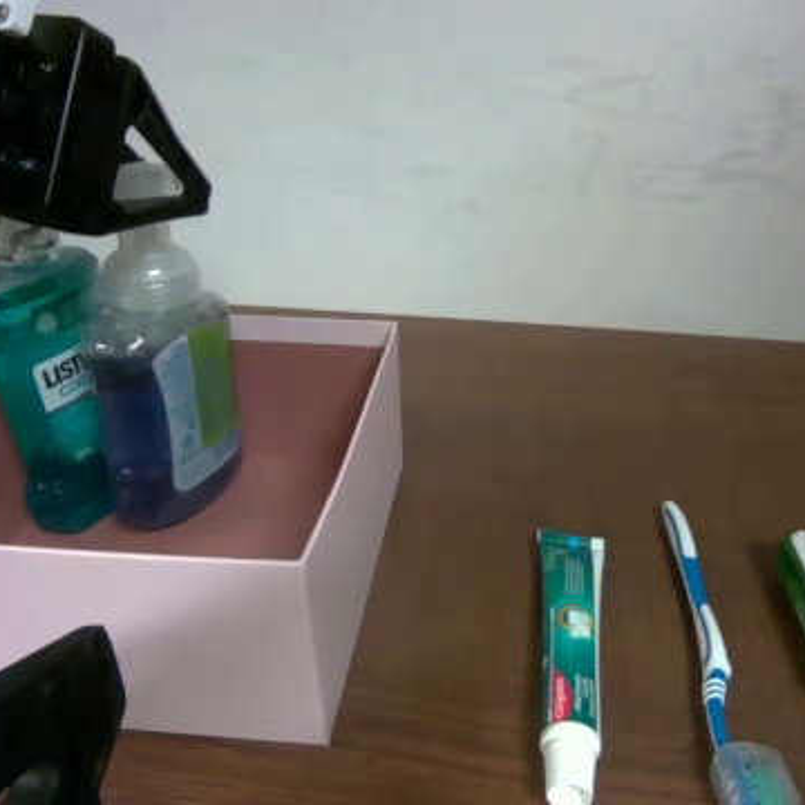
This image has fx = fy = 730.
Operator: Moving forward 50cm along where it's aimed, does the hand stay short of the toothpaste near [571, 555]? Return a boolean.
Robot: False
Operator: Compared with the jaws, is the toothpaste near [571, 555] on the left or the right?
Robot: right
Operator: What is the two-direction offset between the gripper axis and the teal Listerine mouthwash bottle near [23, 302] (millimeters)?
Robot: left 196, then down 21
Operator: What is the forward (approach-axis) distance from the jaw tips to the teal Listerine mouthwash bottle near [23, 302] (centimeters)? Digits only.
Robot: 23.1
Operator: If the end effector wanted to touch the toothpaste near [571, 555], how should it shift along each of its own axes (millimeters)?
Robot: right 48, then down 142, then forward 215
